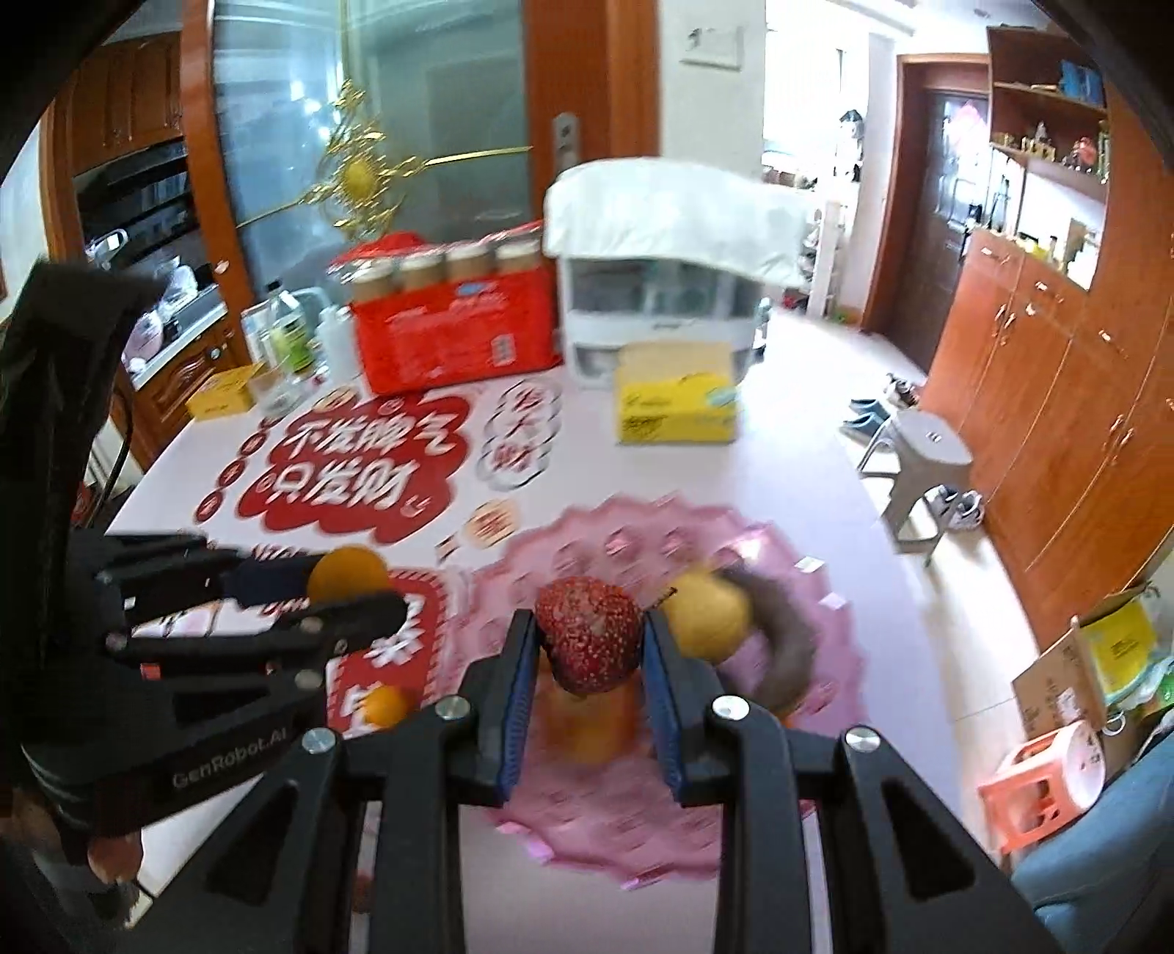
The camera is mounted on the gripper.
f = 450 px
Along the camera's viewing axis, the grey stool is 986 millimeters out.
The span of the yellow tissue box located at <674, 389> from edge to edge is 137 millimeters.
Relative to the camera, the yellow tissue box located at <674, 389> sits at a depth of 485 millimeters.
